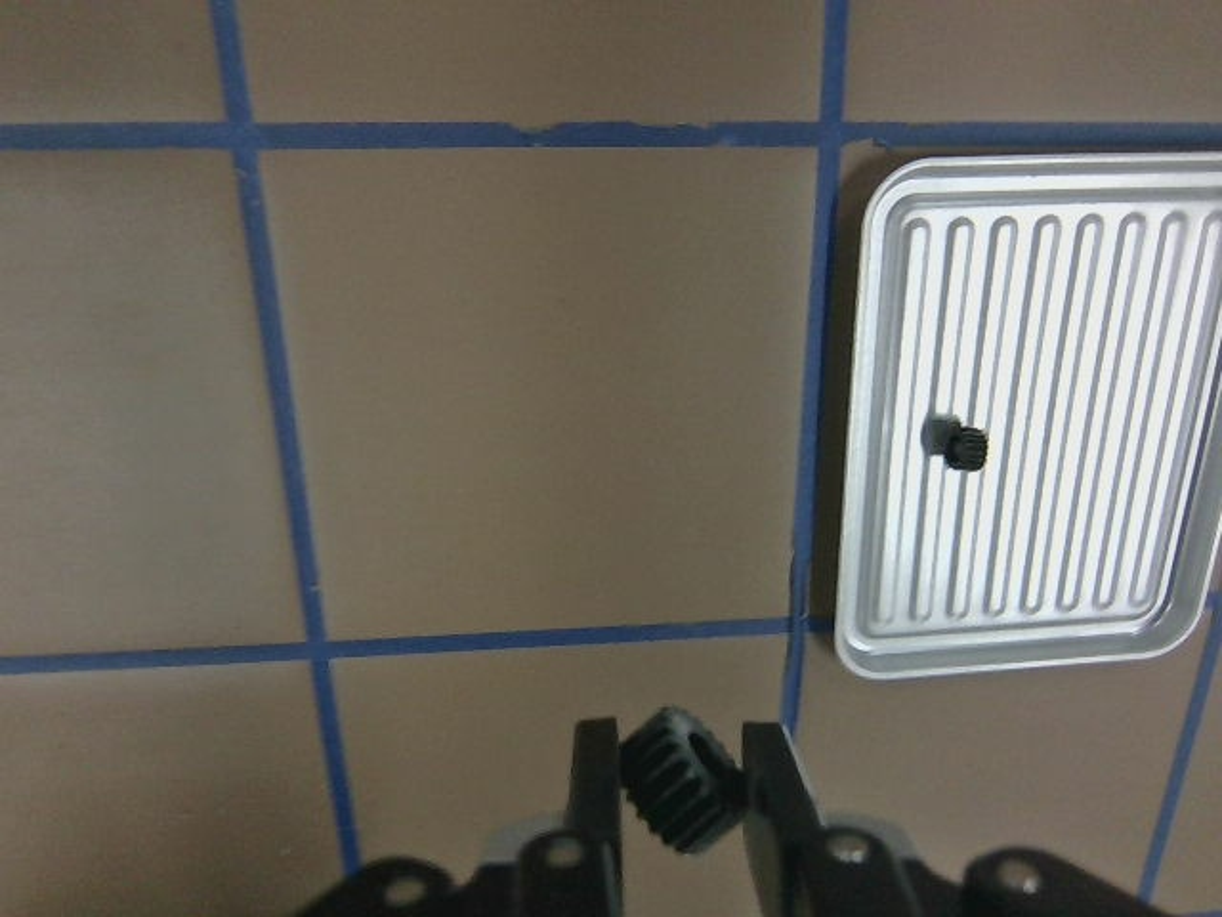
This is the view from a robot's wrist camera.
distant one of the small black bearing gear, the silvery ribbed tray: the silvery ribbed tray
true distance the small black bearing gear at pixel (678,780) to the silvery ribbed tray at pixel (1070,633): 16 inches
